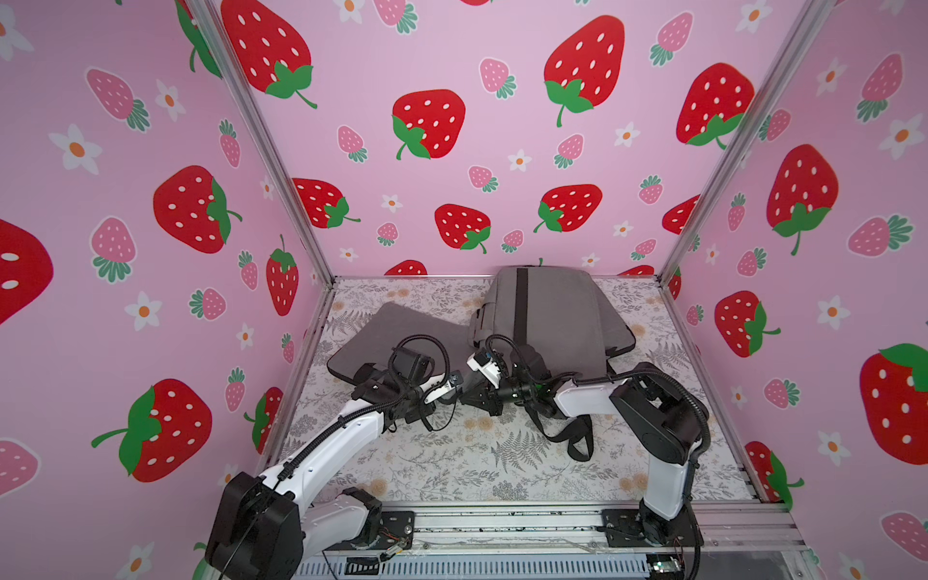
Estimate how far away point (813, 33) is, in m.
0.71
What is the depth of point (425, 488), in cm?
81.4
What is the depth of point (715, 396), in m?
1.01
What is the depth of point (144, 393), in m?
0.59
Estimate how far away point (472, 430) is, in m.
0.89
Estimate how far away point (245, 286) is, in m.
0.84
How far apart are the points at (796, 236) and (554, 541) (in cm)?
82.6
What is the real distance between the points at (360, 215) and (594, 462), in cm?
95.2
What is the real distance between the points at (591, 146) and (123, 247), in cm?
98.9
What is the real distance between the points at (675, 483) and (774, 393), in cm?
44.7
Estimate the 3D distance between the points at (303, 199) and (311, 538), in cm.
88.1
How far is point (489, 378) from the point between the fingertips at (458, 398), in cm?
10.8
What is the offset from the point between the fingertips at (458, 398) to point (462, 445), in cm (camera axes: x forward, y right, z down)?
1.9, 0.7, 12.0
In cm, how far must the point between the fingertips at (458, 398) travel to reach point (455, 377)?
13.1
